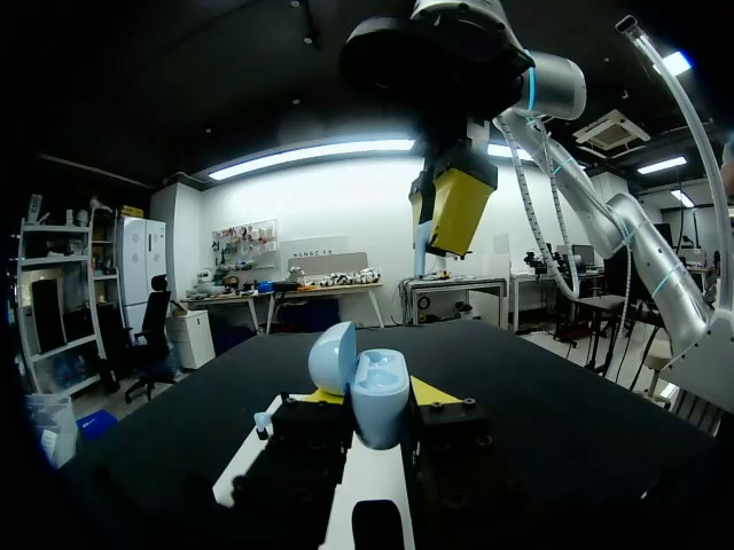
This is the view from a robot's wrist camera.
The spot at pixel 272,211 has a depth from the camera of 301cm.
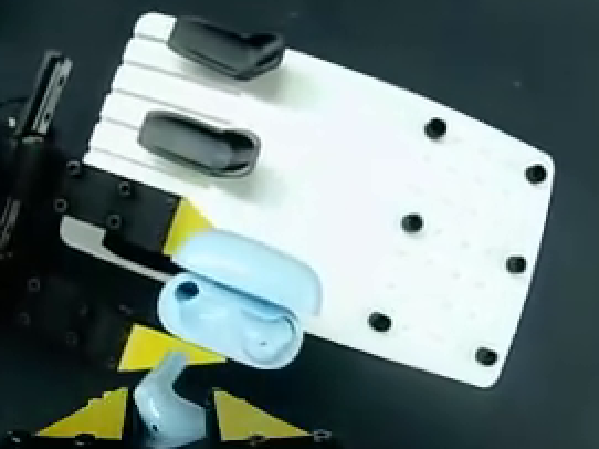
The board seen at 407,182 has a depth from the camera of 28cm.
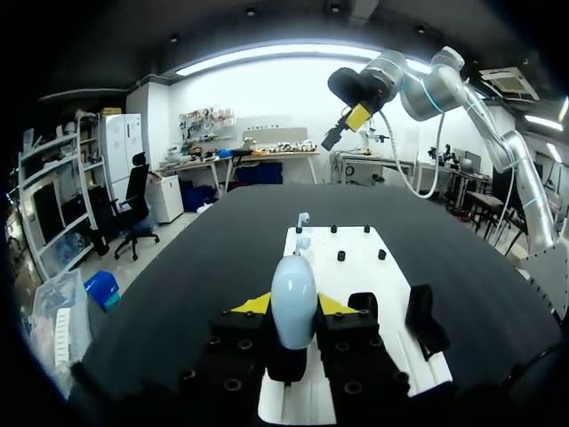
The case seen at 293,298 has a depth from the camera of 8cm.
